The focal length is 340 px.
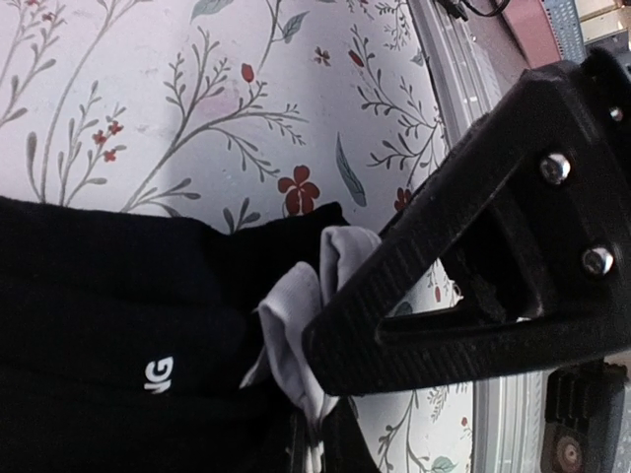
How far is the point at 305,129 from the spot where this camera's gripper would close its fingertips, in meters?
0.096

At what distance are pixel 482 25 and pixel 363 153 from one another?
0.392 meters

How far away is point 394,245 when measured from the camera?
6.1 cm

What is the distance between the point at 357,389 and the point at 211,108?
0.092 metres

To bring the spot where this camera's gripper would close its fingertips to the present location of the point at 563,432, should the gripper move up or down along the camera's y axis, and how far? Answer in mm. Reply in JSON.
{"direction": "down", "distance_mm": 27}

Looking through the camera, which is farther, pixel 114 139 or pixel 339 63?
pixel 339 63

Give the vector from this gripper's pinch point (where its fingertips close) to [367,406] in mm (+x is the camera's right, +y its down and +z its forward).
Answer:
(22, 18, 28)

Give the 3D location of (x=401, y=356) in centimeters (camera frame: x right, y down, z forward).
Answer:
(1.7, 2.4, 6.0)

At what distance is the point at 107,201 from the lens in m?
0.077

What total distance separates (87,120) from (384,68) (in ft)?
0.501

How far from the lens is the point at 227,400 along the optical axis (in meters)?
0.084

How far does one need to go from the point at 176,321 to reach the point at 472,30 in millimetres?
419

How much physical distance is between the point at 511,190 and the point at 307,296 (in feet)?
0.177

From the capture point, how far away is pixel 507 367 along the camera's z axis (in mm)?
56

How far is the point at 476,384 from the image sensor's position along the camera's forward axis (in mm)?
190

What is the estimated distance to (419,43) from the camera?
209 millimetres

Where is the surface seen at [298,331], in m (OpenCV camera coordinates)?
(-0.003, 0.024, 0.078)

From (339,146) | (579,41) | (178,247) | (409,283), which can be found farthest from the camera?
(579,41)

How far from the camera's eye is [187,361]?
7.7 cm

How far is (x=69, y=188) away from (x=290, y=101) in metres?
0.085

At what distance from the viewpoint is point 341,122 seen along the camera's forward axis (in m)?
0.139

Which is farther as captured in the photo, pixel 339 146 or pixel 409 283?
pixel 339 146

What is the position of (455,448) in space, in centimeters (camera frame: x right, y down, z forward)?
(8.5, 12.9, 15.9)

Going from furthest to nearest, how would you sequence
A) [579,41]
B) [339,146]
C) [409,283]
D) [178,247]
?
[579,41], [339,146], [178,247], [409,283]

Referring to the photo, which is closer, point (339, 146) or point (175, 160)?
point (175, 160)

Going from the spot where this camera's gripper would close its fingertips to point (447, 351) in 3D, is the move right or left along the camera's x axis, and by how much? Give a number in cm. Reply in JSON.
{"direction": "right", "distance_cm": 2.6}

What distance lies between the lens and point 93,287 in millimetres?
69
